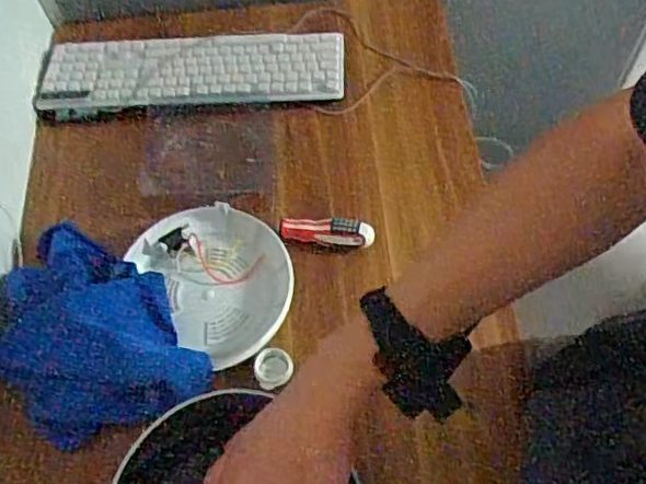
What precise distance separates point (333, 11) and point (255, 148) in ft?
0.89

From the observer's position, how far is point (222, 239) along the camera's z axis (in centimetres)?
81.0

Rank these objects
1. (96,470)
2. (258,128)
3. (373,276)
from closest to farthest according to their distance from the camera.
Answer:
(96,470) < (373,276) < (258,128)

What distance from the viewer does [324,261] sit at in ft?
2.63

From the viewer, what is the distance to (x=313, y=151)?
36.57 inches

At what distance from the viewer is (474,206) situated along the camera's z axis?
924 mm

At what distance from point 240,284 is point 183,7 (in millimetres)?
531

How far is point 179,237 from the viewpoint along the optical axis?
0.81 m

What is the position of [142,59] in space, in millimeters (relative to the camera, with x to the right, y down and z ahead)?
(-277, -280, 998)

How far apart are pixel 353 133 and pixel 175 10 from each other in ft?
1.29

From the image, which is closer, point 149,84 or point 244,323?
point 244,323

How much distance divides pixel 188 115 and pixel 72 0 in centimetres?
31.5

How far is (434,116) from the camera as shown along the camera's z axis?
91.3 cm

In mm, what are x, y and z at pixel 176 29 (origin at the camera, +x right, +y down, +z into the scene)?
(-247, -360, 1099)

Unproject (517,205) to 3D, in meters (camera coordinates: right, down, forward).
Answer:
(0.268, -0.051, 0.898)

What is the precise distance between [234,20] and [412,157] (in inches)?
15.74

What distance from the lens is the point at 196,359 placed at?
0.72 meters

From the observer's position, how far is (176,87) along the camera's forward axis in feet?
3.15

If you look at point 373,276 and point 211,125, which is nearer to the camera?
point 373,276

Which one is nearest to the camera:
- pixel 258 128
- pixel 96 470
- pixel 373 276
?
pixel 96 470

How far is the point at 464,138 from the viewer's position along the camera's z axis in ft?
2.98

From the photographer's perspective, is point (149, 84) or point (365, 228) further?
point (149, 84)
